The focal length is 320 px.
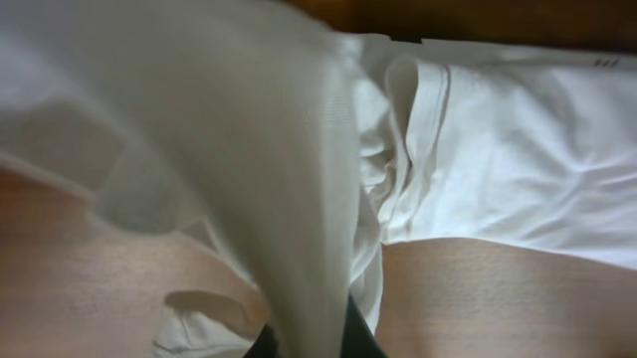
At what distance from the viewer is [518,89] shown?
0.189m

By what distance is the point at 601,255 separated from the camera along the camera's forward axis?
26.0 cm

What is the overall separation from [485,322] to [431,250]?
110mm

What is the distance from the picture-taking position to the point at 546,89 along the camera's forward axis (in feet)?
0.635

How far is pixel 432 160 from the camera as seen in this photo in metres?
0.205

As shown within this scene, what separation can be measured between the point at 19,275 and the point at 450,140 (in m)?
0.378

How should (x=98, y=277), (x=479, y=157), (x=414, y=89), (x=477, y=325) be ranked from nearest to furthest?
(x=414, y=89), (x=479, y=157), (x=98, y=277), (x=477, y=325)

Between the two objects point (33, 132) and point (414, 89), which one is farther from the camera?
point (33, 132)

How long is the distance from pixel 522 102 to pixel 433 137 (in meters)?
0.056

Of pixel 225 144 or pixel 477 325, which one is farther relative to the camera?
pixel 477 325

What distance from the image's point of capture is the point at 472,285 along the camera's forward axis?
287 millimetres

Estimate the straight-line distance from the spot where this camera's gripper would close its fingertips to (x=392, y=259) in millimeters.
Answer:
192

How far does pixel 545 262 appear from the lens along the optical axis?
0.274 metres

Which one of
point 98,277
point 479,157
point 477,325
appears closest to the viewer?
point 479,157

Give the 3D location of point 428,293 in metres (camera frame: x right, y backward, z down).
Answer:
(0.098, -0.292, 0.103)

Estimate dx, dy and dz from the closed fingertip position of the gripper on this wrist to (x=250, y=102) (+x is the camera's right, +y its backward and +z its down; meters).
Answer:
(-0.039, -0.088, -0.077)

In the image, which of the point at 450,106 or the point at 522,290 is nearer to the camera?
the point at 450,106

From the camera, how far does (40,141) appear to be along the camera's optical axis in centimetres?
21.8

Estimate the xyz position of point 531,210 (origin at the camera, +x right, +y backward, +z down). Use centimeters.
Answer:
(15.4, -23.3, 2.2)

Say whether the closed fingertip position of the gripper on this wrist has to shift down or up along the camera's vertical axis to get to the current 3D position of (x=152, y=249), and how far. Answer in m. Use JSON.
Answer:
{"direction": "down", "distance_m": 0.025}

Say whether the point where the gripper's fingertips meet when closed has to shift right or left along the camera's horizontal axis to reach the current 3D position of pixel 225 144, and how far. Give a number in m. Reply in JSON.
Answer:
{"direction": "left", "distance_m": 0.055}

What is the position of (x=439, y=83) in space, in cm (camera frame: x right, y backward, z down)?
(6.7, -18.0, -5.4)

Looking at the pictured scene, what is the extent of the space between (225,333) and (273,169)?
7.99 inches

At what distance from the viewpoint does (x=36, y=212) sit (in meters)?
0.257

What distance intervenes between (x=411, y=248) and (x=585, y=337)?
0.714ft

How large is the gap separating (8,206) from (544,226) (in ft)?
1.370

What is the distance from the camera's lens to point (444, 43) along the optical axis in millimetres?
192
